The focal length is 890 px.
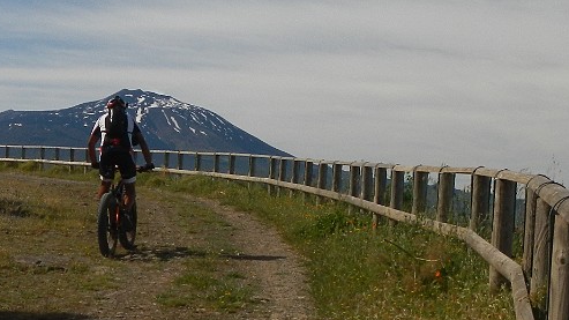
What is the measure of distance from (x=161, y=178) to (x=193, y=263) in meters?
19.2

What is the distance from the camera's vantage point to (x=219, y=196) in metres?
24.4

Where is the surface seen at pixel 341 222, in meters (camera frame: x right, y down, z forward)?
(0.90, 1.01, 14.52)

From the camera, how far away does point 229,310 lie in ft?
27.7

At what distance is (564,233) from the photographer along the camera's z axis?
4.54m

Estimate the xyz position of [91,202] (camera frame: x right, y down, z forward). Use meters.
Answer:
(-4.25, 0.94, 19.35)

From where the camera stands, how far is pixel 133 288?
30.6 ft

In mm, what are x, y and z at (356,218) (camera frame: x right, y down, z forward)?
(1120, 941, 14364)

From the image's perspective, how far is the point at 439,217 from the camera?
33.8 feet

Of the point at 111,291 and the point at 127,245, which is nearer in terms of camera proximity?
the point at 111,291

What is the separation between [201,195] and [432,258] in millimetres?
17070

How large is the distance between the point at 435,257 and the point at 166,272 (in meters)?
3.38

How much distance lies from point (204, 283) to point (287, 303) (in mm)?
1138

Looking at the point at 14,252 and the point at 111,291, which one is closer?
the point at 111,291

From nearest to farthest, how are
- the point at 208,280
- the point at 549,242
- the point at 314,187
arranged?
the point at 549,242, the point at 208,280, the point at 314,187

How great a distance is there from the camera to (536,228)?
19.9ft

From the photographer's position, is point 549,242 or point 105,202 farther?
point 105,202

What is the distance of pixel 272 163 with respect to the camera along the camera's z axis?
2592cm

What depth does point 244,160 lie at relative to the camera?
30.7m

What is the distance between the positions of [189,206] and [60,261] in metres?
10.3

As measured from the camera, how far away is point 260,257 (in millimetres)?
12385

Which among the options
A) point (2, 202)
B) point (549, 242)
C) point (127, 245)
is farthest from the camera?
point (2, 202)

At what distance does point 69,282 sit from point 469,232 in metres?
4.16
